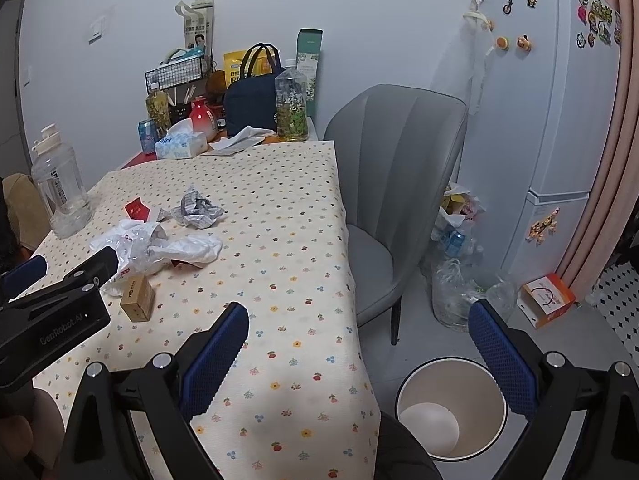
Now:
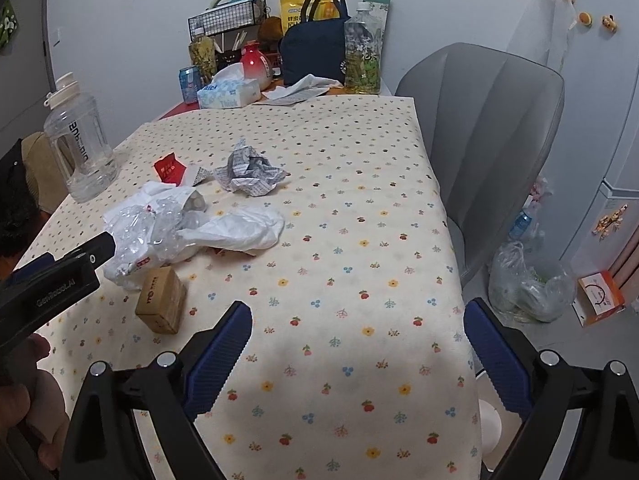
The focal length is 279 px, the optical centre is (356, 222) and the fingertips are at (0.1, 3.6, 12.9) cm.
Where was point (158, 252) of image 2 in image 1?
[136, 265]
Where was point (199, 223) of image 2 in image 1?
[163, 245]
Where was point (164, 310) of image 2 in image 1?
[140, 301]
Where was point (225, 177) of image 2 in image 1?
[180, 215]
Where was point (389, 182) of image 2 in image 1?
[300, 211]
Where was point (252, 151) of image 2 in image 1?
[198, 194]
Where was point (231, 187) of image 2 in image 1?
[184, 222]
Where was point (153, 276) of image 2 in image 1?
[132, 281]
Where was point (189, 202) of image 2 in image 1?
[154, 233]
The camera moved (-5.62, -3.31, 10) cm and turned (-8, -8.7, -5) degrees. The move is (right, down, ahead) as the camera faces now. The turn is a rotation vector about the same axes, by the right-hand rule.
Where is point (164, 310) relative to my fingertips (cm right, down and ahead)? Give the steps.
Same point in image 1: (140, 301)
Lens distortion: significant, but it mostly cancels in the depth
Corrected for the turn = (140, 301) rotated by (8, 8.7, 5) degrees = (201, 240)
Parallax in y = 240 - 310 = -70 px
Pixels from centre = 240 - 222 = 18 px
Depth = (focal length * move down - pixels from centre * move ahead) / parallax = (279 * (-3.31) - 18 * 10) / (-70) = (-923.49 - 180) / (-70) = -1103.49 / (-70) = 15.8 cm
Right of the camera ~ -13.9 cm
Down from the camera ~ 6.3 cm
From the fingertips = (right, down, depth) - fingertips = (-13.9, 6.3, 15.8) - (0.1, 3.6, 12.9) = (-14.0, 2.7, 2.9) cm
Between the fingers? no
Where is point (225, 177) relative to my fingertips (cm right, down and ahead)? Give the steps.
Same point in image 1: (180, 215)
Lens distortion: significant, but it mostly cancels in the depth
Corrected for the turn = (180, 215) rotated by (8, 8.7, 5) degrees = (235, 165)
Parallax in y = 165 - 177 = -12 px
Pixels from centre = 165 - 222 = -57 px
Depth = (focal length * move down - pixels from centre * move ahead) / parallax = (279 * (-3.31) - (-57) * 10) / (-12) = (-923.49 - (-570)) / (-12) = -353.49 / (-12) = 29.5 cm
Right of the camera ~ -15.3 cm
Down from the camera ~ -5.2 cm
From the fingertips = (right, down, depth) - fingertips = (-15.3, -5.2, 29.5) - (0.1, 3.6, 12.9) = (-15.4, -8.8, 16.6) cm
Between the fingers? no
